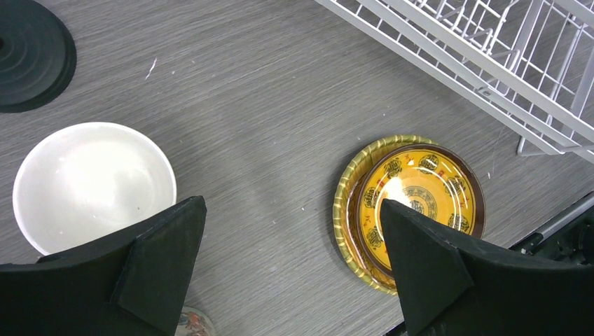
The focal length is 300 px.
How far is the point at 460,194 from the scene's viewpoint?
0.336 metres

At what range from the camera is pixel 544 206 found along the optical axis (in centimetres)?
40.5

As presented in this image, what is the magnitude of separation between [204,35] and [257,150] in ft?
0.442

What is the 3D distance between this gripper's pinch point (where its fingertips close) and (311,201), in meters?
0.186

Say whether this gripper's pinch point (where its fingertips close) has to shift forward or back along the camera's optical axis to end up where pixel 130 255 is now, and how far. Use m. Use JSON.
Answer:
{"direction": "back", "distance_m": 0.066}

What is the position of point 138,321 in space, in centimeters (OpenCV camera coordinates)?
(-4.6, 4.5, 8.7)

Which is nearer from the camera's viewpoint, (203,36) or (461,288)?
(461,288)

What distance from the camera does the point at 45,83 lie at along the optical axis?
27.2 cm

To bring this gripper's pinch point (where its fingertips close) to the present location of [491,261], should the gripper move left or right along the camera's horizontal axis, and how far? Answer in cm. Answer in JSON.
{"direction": "right", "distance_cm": 4.7}

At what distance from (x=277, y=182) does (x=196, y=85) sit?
0.433ft

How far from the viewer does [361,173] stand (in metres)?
0.321

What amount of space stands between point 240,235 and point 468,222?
0.252 m

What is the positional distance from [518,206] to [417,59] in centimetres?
24.6

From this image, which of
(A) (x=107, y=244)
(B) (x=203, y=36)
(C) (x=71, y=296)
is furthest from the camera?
(B) (x=203, y=36)

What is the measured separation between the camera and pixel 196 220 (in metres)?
0.136

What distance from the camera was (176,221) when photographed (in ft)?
0.373

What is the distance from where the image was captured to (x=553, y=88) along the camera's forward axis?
0.381 metres

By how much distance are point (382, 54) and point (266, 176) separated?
204 millimetres

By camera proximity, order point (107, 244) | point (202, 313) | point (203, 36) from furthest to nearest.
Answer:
point (203, 36), point (202, 313), point (107, 244)

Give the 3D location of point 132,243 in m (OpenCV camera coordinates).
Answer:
(-0.047, 0.022, 0.086)

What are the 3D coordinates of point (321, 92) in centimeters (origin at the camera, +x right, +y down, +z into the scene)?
(2.8, -8.7, 34.4)

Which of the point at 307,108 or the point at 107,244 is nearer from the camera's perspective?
the point at 107,244

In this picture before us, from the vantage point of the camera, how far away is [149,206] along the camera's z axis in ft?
0.955

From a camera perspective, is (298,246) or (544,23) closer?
(298,246)

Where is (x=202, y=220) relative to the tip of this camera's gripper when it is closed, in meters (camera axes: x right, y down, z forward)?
(-0.043, 0.007, -0.002)

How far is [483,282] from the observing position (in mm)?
68

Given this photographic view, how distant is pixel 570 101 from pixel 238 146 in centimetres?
43.9
